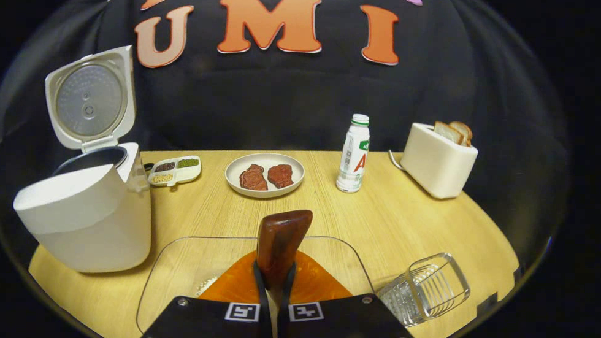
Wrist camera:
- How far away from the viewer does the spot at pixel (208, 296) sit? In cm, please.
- Somewhere near 6.6 centimeters.
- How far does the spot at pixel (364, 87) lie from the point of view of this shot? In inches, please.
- Its depth is about 25.2 inches.
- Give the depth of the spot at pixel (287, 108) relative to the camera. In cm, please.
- 67.2 centimeters, roughly.
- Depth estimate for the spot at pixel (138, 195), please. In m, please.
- Close to 0.234 meters.
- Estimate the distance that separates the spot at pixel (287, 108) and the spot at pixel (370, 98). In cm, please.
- Around 31.8 centimeters.
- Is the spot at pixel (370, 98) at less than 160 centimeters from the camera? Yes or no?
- Yes
